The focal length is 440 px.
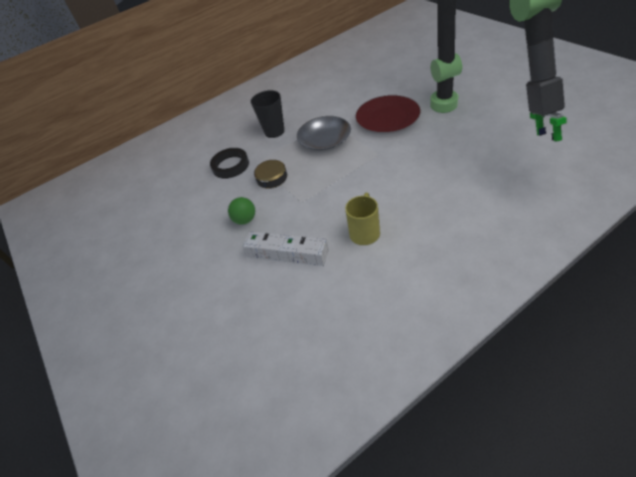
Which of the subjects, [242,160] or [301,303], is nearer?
[301,303]

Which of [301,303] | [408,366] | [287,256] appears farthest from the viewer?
[287,256]

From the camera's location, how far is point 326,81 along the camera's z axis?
1.465 metres

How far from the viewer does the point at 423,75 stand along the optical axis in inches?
55.00

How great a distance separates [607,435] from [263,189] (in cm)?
114.9

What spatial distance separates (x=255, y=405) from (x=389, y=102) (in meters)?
0.934

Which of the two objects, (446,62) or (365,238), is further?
(446,62)

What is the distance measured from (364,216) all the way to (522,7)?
0.491m

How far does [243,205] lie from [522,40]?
3.582 ft

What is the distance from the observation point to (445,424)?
1.292 m

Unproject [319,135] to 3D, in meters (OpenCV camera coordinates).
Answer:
(0.004, -0.295, 1.265)

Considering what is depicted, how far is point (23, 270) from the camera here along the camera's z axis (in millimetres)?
1098

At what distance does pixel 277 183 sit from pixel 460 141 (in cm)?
49.0

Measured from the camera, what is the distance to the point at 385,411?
2.405 feet

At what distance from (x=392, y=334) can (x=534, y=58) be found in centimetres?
57.0

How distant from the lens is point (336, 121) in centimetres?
127.2

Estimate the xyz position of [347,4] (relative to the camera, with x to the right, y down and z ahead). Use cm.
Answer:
(10.8, -86.3, 162.9)

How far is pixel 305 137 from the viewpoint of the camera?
125.9 cm

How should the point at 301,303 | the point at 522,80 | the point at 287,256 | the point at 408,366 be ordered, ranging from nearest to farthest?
the point at 408,366 < the point at 301,303 < the point at 287,256 < the point at 522,80

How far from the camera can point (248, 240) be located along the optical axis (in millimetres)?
987

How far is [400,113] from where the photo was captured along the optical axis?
1.273 meters

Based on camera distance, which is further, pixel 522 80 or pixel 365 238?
pixel 522 80

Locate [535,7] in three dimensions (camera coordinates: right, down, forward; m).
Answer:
(0.372, -0.396, 0.756)
